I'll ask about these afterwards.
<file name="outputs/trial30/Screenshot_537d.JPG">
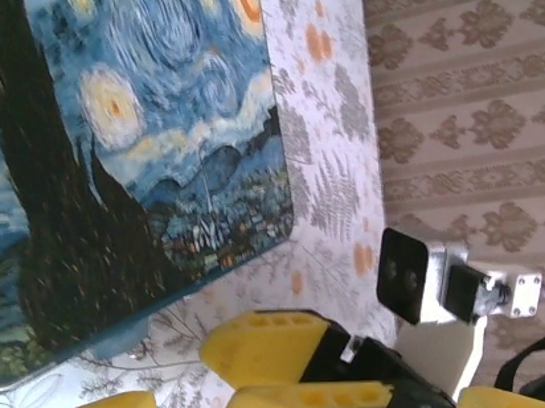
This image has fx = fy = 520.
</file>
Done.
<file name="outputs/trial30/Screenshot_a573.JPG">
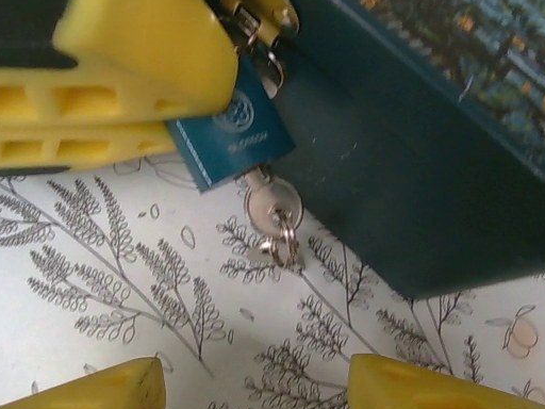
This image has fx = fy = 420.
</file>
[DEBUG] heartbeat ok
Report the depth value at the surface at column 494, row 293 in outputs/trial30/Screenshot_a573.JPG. 14.2 centimeters
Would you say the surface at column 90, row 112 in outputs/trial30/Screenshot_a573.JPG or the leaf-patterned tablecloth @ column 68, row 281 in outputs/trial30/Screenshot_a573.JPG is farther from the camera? The leaf-patterned tablecloth @ column 68, row 281 in outputs/trial30/Screenshot_a573.JPG
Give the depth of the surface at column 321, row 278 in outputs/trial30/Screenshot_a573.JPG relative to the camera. 13.1 centimeters
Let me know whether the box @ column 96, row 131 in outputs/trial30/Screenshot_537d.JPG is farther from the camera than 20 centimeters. No
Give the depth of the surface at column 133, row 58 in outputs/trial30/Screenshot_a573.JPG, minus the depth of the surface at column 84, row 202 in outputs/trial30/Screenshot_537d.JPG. -7.0 centimeters
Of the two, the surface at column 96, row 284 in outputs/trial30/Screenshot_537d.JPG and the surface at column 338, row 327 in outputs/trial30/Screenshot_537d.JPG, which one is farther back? The surface at column 338, row 327 in outputs/trial30/Screenshot_537d.JPG
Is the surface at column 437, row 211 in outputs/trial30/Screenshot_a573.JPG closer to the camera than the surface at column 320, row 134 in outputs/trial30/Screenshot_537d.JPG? Yes
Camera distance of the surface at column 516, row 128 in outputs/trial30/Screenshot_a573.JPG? 6.9 centimeters
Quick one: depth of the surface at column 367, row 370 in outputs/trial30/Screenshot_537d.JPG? 24.5 centimeters
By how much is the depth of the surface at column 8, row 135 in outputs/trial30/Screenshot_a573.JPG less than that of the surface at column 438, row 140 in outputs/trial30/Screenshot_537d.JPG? 65.2 centimeters
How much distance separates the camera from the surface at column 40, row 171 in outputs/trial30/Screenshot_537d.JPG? 12.4 centimeters
